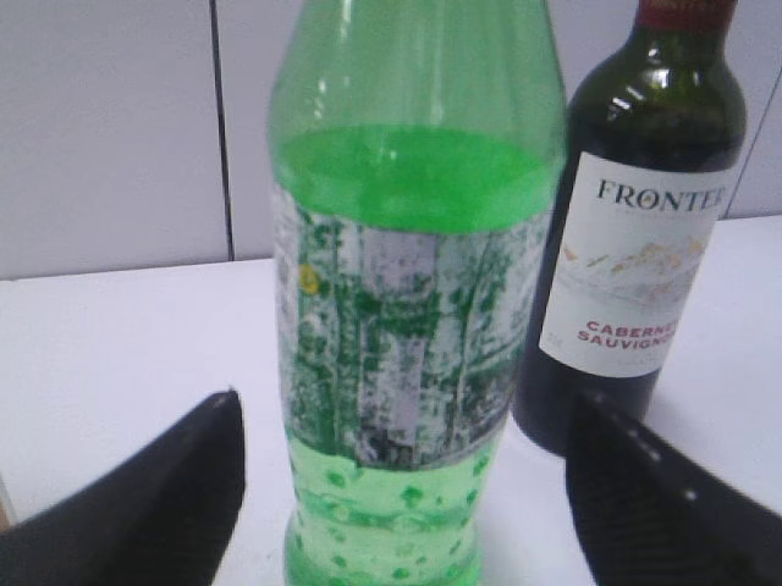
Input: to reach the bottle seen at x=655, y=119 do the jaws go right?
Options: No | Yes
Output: Yes
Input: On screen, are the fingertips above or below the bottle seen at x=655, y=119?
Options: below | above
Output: below
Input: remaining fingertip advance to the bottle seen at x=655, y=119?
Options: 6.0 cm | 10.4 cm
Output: 10.4 cm
